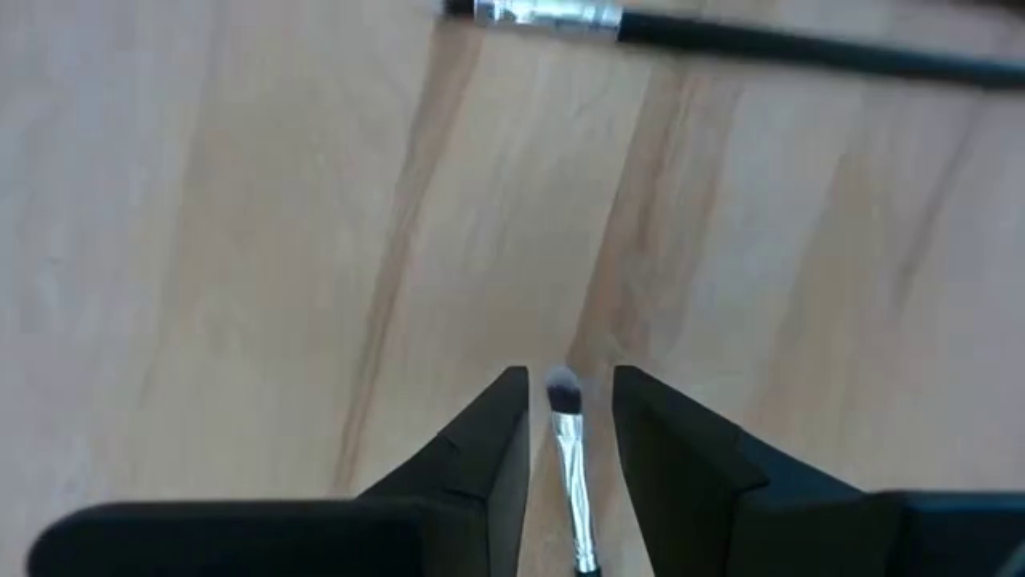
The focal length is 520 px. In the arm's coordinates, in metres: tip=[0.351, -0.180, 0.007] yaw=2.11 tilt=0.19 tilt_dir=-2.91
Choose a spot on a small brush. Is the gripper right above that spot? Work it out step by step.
Small brush: at (561, 382)
Spot straight below the gripper: (557, 366)
Error right in the picture: about 0.001 m
Error up in the picture: about -0.004 m
Picture right, in the arm's axes = (cos(yaw), sin(yaw)) = (cos(2.11), sin(2.11)) = (-0.513, 0.858)
Picture up, in the arm's axes = (-sin(yaw), cos(yaw)) = (-0.858, -0.513)
Move = error right * picture right + error up * picture up = 0.001 * (-0.513, 0.858) + (-0.004) * (-0.858, -0.513) = (0.003, 0.003) m
Target = tip + move = (0.351, -0.180) + (0.003, 0.003) = (0.354, -0.177) m
Length of the move = sqrt(0.003^2 + 0.003^2) = 0.004 m
Lined up (within 0.02 m)? 0.004 < 0.02, so yes
